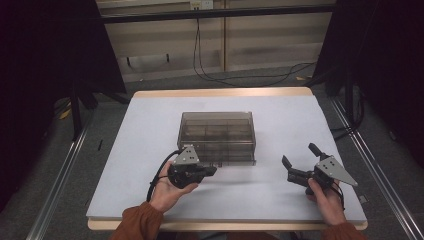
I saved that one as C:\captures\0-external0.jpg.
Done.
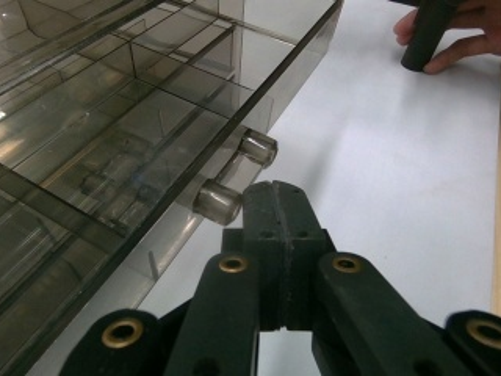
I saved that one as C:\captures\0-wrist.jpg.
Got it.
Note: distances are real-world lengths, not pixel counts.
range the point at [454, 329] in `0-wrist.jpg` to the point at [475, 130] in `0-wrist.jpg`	264 millimeters
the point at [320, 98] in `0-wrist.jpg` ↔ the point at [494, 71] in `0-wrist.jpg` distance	190 millimeters
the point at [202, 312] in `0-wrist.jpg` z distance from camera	59 millimeters
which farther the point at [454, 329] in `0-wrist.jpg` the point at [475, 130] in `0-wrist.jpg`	the point at [475, 130] in `0-wrist.jpg`
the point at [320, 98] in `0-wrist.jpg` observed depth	275 millimeters
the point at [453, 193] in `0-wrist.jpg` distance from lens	225 millimeters
